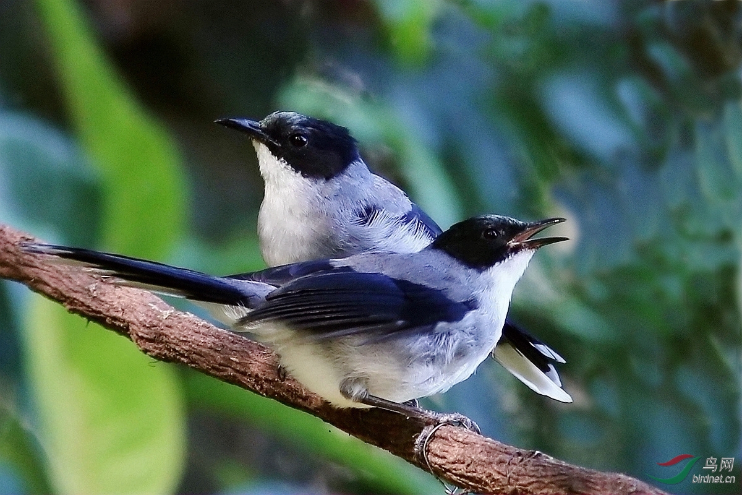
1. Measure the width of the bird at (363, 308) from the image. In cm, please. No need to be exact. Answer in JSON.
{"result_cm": 6}
